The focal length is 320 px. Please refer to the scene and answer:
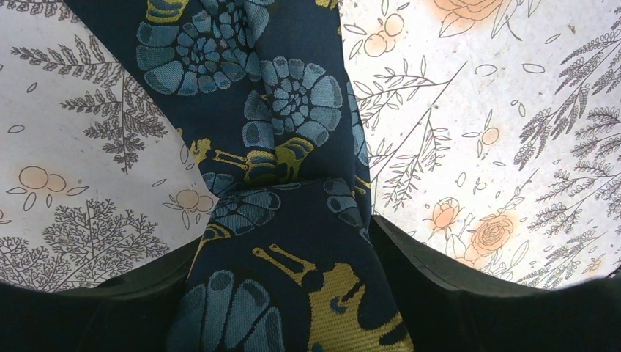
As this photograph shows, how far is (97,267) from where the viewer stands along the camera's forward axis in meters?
0.150

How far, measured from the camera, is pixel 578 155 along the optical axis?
0.565 ft

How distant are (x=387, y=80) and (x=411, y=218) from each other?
0.076 m

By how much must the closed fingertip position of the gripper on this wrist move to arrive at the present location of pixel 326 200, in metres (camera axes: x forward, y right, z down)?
(-0.045, 0.007, -0.012)

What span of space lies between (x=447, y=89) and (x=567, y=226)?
0.133 meters

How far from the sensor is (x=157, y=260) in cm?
8.9

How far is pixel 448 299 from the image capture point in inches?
2.57

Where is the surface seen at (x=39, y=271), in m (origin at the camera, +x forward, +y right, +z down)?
(0.145, -0.127, 0.043)

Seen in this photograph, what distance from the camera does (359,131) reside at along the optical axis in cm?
14.1

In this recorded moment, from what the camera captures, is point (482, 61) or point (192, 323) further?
point (482, 61)

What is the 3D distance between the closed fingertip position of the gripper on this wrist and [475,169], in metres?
0.092

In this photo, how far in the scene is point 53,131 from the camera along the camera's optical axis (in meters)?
0.121

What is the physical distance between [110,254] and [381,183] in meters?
0.135

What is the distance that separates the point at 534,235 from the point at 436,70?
0.429ft

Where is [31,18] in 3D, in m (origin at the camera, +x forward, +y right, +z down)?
(0.105, -0.095, -0.054)

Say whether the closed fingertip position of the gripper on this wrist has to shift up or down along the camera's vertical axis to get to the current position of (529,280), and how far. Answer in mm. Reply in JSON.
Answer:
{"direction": "down", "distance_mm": 50}

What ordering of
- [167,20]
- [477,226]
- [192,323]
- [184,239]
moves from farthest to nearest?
[477,226] → [184,239] → [167,20] → [192,323]

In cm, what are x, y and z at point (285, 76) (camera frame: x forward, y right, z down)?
(11.7, -1.0, -3.8)

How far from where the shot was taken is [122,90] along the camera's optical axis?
4.70 inches

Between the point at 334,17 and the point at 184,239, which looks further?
the point at 184,239

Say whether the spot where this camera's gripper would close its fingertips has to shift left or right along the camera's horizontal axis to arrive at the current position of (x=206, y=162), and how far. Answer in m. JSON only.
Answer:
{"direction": "left", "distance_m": 0.042}

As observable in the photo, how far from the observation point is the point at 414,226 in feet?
0.570

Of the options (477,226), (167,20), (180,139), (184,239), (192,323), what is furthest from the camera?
(477,226)

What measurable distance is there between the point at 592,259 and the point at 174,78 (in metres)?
0.278

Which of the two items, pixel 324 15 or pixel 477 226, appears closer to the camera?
pixel 324 15

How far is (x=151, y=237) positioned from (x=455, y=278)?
13.2 centimetres

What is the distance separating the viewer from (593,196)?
0.617 feet
